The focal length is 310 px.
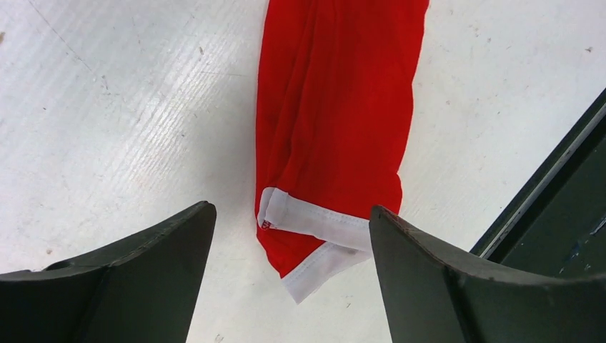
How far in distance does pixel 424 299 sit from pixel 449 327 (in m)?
0.014

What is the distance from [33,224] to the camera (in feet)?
0.623

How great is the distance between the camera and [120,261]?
7.7 centimetres

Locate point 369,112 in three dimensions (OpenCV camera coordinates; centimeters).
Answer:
(4.1, -3.8, 18.8)

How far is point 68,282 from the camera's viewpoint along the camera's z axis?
0.190 feet

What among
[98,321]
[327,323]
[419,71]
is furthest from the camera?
[327,323]

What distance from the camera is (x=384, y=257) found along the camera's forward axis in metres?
0.123

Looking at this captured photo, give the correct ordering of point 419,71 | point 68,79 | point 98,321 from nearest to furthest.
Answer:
point 98,321
point 68,79
point 419,71

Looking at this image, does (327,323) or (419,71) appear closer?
(419,71)

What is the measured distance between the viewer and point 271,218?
0.184 meters

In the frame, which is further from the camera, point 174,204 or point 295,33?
point 174,204

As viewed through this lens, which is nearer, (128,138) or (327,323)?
(128,138)

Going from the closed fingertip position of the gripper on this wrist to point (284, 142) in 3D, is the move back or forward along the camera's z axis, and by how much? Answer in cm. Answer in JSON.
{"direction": "forward", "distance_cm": 3.6}

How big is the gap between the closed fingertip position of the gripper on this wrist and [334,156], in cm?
5.4

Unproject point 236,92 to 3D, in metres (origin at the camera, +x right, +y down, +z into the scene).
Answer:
(-0.041, -0.052, 0.194)

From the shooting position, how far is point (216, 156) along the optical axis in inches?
7.95

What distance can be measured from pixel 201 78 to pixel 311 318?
0.652 ft

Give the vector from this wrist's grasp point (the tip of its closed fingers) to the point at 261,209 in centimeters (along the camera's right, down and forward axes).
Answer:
(-1.9, 0.3, 3.9)

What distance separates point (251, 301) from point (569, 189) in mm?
290

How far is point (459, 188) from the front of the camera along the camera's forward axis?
9.69 inches

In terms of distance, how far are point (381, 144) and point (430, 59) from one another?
0.075 meters

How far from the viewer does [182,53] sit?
0.182 metres

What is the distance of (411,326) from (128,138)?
0.182 m

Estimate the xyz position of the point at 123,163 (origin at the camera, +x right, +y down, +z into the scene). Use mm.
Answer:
(-111, -7, 191)

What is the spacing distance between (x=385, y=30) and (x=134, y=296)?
0.588ft

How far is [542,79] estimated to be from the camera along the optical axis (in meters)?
0.236

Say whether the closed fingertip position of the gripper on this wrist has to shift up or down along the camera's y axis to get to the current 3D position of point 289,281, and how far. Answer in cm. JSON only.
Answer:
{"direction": "down", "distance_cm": 5.3}
